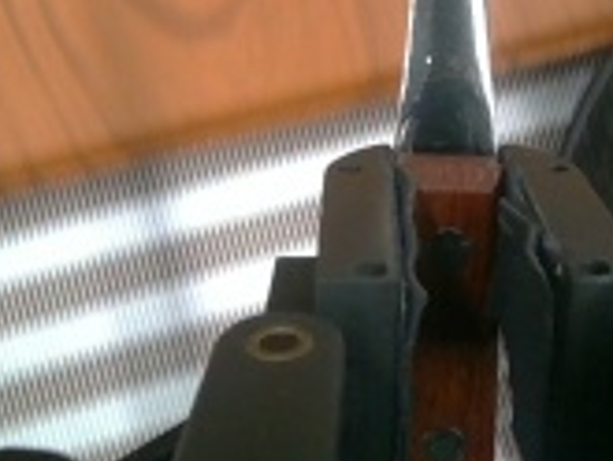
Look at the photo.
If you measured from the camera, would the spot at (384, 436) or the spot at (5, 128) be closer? the spot at (384, 436)
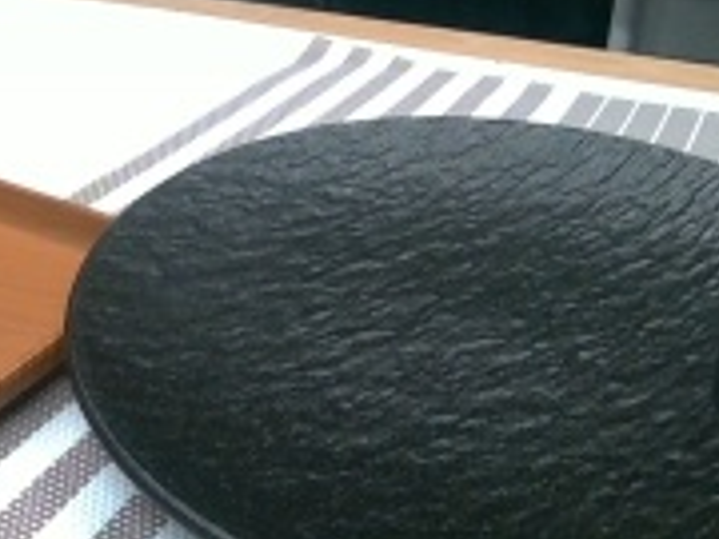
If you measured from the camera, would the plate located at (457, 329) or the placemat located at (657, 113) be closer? the plate
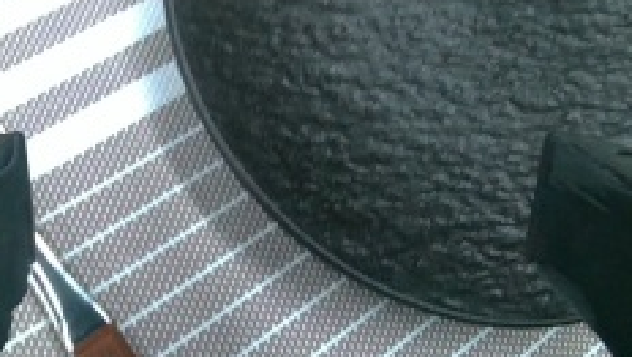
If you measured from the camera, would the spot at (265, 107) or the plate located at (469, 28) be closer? the spot at (265, 107)
